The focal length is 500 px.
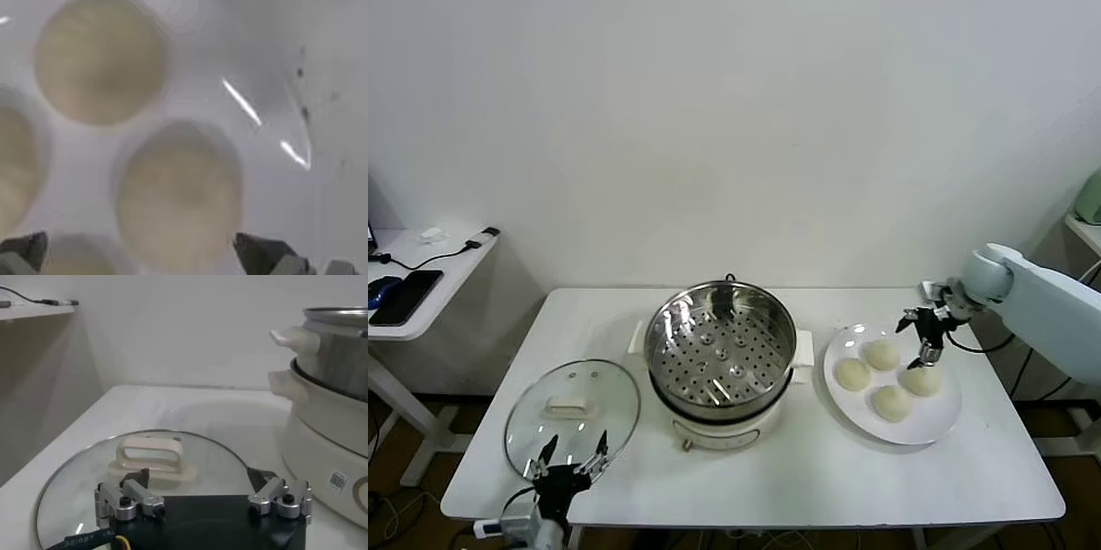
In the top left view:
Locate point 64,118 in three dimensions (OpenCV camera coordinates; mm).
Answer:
(-72, -11, 290)

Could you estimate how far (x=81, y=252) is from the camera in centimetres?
28.9

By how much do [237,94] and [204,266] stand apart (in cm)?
10.8

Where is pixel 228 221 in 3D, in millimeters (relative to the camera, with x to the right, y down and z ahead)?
(26, 52, 313)

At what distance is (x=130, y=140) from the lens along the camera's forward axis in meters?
0.30

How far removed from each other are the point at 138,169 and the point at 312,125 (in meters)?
0.12

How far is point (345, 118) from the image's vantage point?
34.1cm

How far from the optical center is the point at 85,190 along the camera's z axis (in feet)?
0.96

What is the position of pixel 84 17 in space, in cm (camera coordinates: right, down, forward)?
(-6.1, -7.3, 29.3)

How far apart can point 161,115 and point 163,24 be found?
5.6 centimetres

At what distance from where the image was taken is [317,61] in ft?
1.11

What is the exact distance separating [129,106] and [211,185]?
2.76 inches

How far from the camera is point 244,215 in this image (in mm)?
316

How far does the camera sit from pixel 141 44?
0.30 meters

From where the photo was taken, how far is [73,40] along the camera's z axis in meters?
0.29

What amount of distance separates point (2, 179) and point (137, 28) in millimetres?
121

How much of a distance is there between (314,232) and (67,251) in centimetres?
15.6

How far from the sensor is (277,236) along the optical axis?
32.1 cm
